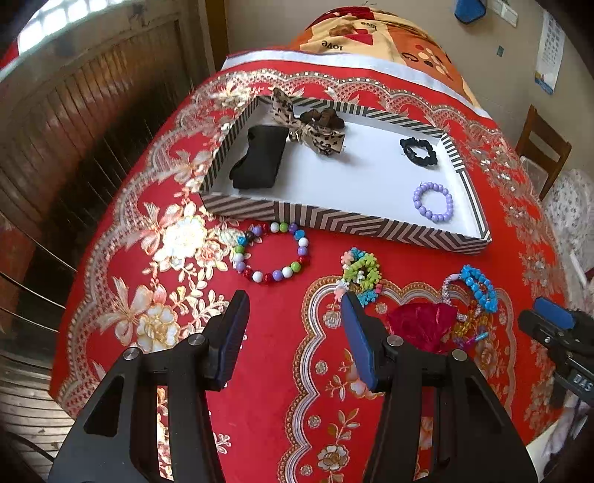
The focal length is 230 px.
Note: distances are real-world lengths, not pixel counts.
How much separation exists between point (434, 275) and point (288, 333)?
0.539 ft

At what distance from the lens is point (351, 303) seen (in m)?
0.106

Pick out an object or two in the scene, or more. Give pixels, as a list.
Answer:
- multicoloured round-bead bracelet [273,256]

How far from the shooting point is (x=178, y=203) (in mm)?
251

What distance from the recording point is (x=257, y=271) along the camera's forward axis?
0.210 meters

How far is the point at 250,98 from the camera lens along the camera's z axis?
0.378 meters

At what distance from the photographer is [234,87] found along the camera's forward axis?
0.383 m

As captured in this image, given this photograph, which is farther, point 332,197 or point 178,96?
point 178,96

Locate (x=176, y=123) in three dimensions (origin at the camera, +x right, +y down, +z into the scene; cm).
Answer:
(-21.7, -22.3, 34.2)

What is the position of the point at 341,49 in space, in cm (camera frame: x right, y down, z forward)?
(11.3, -45.9, 39.1)

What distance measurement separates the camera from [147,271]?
0.680 feet

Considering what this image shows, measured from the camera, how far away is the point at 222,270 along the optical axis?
0.212m

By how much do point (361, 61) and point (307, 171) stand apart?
0.360 meters

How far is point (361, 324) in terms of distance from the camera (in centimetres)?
8.9

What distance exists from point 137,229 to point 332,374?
0.868 ft

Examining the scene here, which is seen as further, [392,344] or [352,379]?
[352,379]

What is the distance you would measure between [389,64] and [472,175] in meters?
0.310

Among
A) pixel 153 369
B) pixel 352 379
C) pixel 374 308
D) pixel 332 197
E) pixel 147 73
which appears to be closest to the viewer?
pixel 153 369
